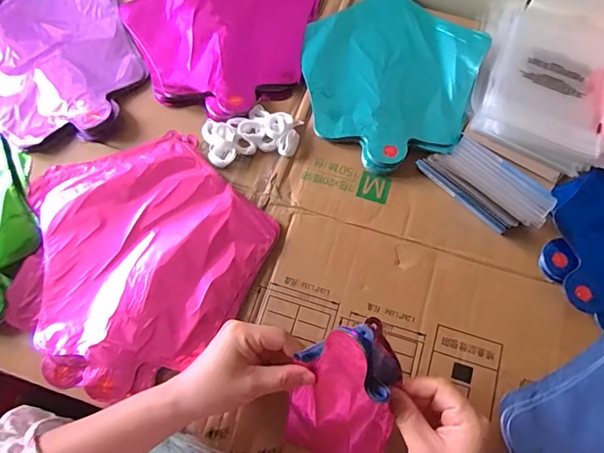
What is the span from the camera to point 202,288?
42.2 centimetres

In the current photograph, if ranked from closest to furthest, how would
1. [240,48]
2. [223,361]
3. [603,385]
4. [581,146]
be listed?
[223,361]
[603,385]
[581,146]
[240,48]

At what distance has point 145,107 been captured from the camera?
509 millimetres

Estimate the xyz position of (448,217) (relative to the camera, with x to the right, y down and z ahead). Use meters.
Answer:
(0.159, -0.010, 0.452)

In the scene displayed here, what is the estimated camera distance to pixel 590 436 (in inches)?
14.85

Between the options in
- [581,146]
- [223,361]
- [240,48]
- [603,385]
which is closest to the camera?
[223,361]

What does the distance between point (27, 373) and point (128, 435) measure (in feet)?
0.472

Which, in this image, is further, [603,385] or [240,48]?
[240,48]

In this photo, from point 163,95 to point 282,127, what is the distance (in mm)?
148

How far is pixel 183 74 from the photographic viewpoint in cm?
51.4

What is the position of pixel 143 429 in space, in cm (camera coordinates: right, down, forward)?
(-12.4, 15.8, 33.4)

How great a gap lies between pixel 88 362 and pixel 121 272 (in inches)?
3.46

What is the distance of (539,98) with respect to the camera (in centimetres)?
47.5

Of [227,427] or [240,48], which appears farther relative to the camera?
[240,48]

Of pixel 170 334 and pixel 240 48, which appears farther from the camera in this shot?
pixel 240 48

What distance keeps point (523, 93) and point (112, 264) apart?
48.8cm

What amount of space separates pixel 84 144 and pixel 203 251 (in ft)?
0.653

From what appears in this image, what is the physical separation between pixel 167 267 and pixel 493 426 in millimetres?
348

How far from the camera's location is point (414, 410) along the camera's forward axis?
1.033 feet

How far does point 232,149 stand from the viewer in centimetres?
47.7

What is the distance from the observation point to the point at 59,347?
40.5 centimetres

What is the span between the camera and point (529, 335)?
0.415 m

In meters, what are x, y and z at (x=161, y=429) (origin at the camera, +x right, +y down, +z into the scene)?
(-0.112, 0.161, 0.339)
